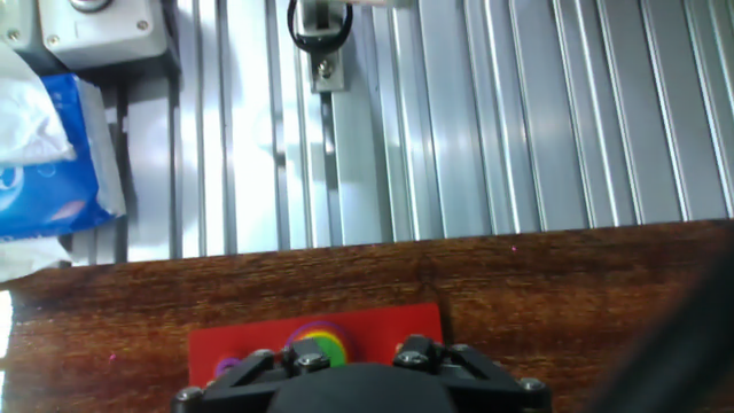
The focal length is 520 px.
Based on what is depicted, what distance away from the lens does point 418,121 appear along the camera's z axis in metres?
0.412

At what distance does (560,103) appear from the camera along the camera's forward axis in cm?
42.1

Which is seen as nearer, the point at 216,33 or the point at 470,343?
the point at 470,343

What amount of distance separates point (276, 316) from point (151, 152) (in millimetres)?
157

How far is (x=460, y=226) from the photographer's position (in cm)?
39.7

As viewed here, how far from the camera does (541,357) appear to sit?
0.378 m

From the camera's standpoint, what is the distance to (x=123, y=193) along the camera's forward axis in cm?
38.9

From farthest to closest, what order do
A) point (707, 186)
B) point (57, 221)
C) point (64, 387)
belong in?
1. point (707, 186)
2. point (64, 387)
3. point (57, 221)

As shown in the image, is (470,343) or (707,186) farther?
(707,186)

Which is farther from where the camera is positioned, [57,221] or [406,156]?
[406,156]

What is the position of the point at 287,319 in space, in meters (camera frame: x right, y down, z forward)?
(-0.058, 0.082, 0.363)

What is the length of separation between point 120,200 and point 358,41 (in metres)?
0.217

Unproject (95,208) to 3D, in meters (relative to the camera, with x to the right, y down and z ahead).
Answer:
(-0.173, 0.004, 0.329)

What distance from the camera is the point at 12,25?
1.083 feet

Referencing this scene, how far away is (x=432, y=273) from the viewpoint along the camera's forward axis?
386 mm

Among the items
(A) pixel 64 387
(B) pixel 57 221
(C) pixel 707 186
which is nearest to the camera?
(B) pixel 57 221

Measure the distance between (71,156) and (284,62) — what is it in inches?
6.82

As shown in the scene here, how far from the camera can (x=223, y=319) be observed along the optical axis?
0.371 meters

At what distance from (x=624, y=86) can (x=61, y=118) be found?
1.354 feet

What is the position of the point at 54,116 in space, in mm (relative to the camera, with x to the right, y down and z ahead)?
(-189, -51, 311)

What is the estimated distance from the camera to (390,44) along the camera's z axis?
1.390 feet

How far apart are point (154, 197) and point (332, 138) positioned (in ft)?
0.462

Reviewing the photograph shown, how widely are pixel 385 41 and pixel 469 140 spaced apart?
0.106 metres
